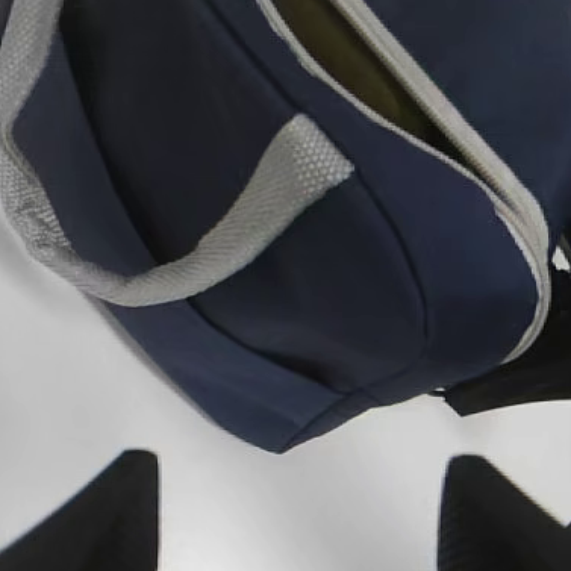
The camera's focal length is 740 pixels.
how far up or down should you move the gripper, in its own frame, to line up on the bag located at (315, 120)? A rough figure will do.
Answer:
Up: 0.06m
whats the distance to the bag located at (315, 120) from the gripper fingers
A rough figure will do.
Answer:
Approx. 0.10m
